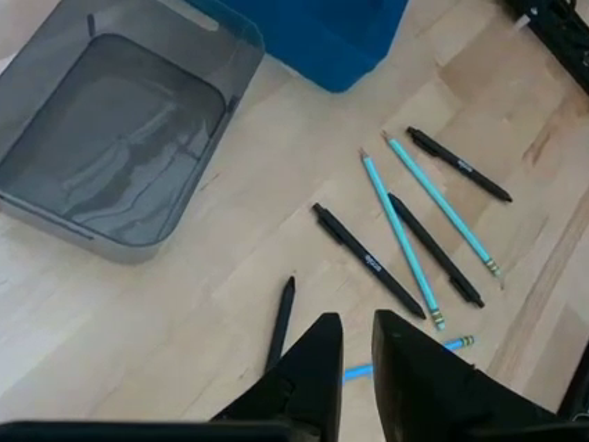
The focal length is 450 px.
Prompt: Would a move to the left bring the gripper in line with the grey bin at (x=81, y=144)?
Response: yes

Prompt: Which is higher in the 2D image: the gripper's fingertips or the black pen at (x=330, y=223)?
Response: the black pen at (x=330, y=223)

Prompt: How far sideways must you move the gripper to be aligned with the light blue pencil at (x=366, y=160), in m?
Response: 0.048 metres to the right

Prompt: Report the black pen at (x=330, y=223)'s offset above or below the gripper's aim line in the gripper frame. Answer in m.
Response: 0.056 metres down

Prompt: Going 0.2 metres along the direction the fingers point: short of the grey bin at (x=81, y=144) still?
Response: yes

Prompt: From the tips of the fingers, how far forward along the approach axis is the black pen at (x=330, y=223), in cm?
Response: 28.8 centimetres

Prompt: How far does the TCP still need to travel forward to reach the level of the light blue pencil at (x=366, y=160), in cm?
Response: 34.4 centimetres

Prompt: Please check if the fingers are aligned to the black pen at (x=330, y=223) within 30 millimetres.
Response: no

